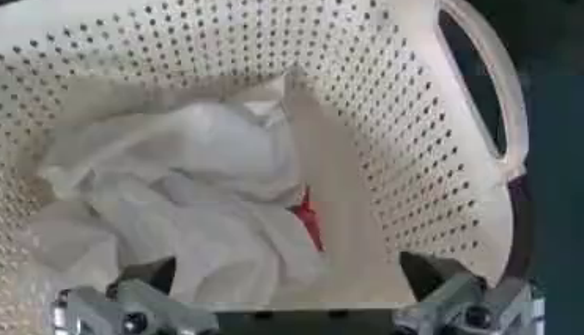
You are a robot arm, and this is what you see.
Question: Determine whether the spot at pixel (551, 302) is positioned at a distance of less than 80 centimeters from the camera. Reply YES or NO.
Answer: YES

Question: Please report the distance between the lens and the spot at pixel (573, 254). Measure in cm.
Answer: I'd say 56.4 centimeters.

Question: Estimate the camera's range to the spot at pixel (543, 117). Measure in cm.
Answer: It's about 60.8 centimeters away.

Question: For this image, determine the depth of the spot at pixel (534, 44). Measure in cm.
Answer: I'd estimate 61.3 centimeters.

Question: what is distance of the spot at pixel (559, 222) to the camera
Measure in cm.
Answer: 57.2 centimeters or so.

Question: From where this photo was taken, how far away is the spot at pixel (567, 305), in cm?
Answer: 54.7 centimeters.

